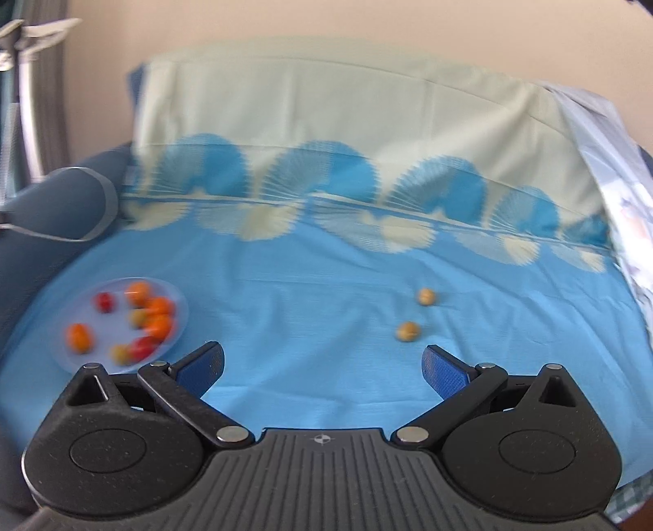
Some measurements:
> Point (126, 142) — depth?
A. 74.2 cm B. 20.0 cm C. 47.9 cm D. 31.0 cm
A
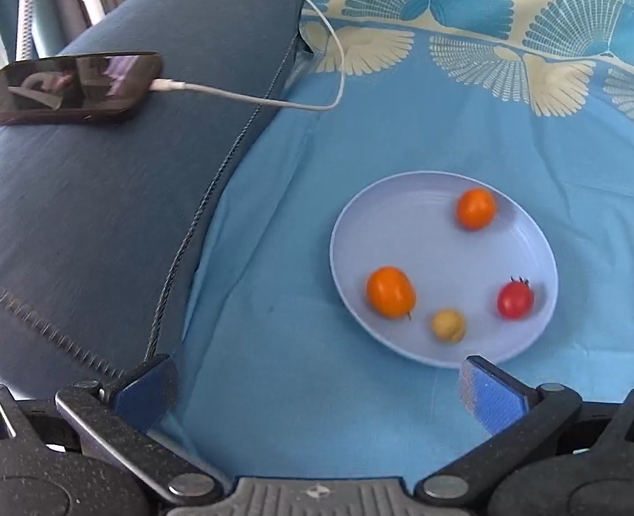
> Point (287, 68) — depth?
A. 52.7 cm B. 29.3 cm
A
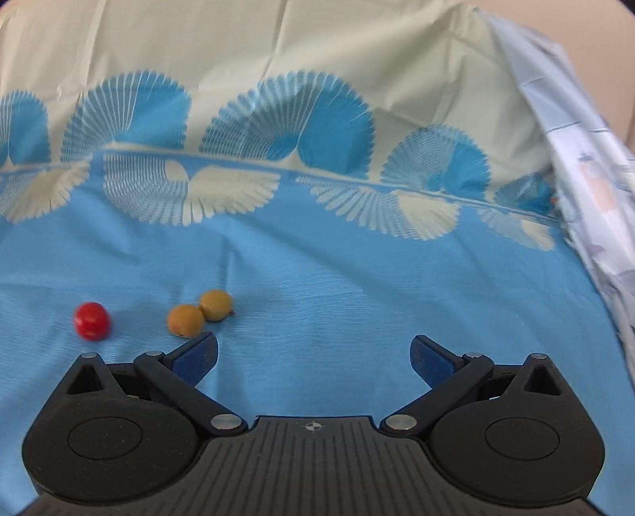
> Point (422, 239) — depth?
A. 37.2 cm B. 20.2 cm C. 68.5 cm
A
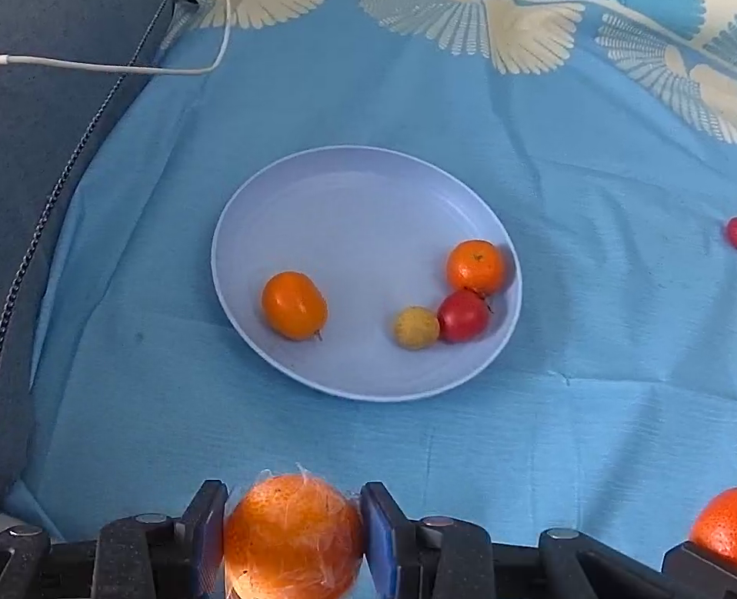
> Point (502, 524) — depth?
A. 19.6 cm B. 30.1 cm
B
